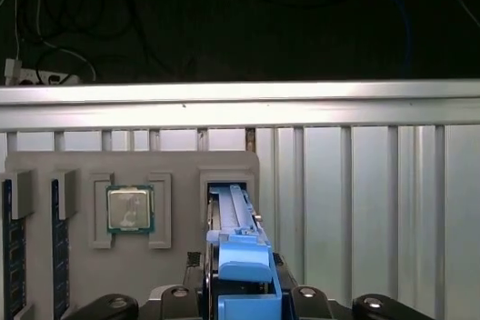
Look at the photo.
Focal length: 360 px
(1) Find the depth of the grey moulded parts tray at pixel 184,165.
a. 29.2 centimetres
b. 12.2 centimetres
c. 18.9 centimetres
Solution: a
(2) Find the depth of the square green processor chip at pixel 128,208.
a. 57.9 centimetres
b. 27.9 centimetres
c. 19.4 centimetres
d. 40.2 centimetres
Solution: b
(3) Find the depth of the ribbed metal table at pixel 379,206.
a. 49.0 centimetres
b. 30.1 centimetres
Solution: b
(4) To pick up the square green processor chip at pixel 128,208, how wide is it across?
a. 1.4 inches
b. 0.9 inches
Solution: a
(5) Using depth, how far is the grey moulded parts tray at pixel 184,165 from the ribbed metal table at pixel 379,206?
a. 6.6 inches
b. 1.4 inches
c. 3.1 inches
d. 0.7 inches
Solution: a
